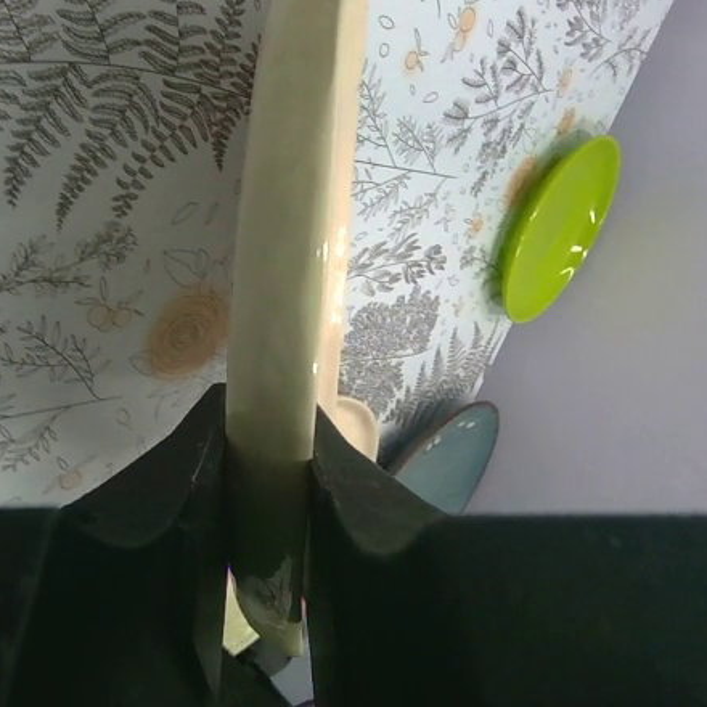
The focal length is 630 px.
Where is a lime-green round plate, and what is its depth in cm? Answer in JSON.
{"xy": [556, 228], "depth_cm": 48.6}
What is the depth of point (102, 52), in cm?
18.7
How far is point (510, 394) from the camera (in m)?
0.588
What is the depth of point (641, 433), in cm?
52.1
